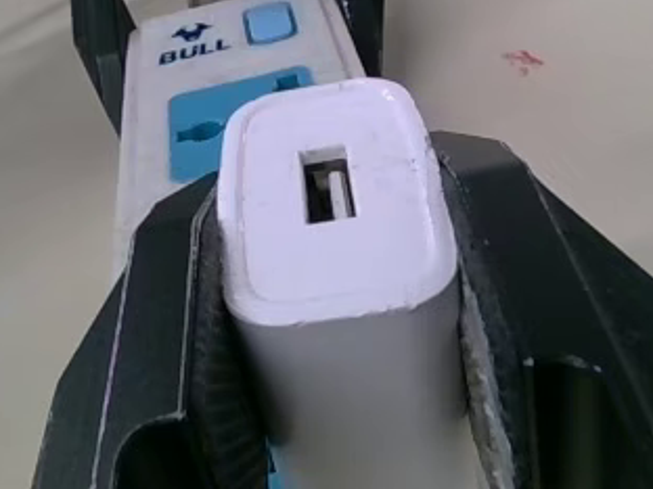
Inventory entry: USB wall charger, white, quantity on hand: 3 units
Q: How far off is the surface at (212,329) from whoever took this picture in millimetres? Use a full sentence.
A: The depth of the surface at (212,329) is 71 mm.
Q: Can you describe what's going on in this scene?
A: A black two-fingered gripper is holding a white block with a rectangular USB port facing the camera. Behind it, a white and blue power strip marked BULL lies on a pale surface. There is also a small reddish mark on the surface to the upper right.
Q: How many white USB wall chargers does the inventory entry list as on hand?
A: The entry lists 3 units on hand.
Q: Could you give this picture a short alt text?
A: Gripper holding a white USB charger near a power strip
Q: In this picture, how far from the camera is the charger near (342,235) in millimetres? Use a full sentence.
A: Seen from the camera, the charger near (342,235) lies at a depth of 80 mm.
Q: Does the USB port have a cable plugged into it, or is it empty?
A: The USB port is empty, with no cable plugged in.
